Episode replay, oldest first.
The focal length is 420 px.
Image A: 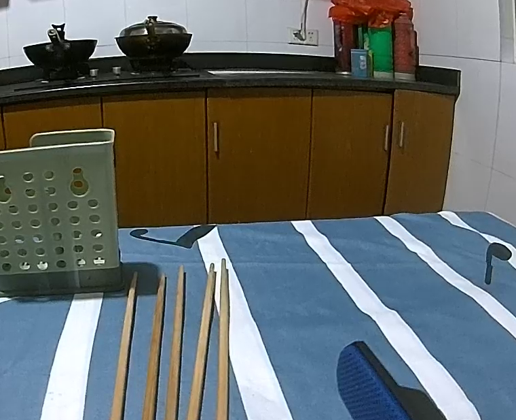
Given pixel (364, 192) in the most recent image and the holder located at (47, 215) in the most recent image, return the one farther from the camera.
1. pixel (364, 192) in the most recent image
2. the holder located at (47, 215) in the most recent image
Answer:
1. pixel (364, 192) in the most recent image
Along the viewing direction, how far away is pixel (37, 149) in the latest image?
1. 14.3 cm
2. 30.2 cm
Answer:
2. 30.2 cm
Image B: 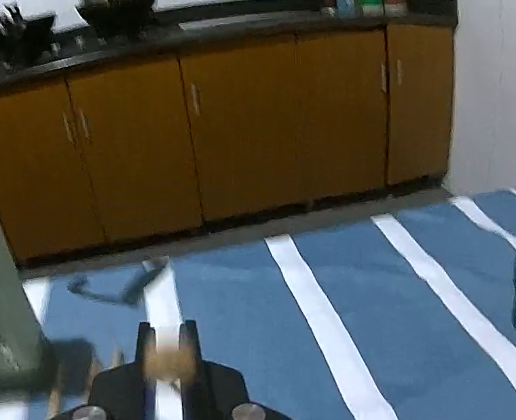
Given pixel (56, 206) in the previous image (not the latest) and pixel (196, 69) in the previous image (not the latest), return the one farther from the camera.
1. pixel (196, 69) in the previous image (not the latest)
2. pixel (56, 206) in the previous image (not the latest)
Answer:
1. pixel (196, 69) in the previous image (not the latest)
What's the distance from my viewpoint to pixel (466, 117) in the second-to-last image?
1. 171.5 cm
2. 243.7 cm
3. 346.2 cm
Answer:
1. 171.5 cm
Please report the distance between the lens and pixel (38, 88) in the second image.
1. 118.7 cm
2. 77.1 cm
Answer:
1. 118.7 cm
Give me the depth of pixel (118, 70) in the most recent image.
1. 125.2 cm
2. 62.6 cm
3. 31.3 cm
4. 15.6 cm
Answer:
1. 125.2 cm
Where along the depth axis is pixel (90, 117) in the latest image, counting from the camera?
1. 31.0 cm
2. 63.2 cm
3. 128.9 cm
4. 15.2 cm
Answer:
3. 128.9 cm
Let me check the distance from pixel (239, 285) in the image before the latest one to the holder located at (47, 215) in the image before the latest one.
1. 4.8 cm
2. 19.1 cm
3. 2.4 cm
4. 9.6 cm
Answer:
2. 19.1 cm
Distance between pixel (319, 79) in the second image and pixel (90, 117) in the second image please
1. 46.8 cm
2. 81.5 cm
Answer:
2. 81.5 cm
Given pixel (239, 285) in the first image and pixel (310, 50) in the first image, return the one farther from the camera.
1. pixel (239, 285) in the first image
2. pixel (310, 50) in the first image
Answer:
2. pixel (310, 50) in the first image
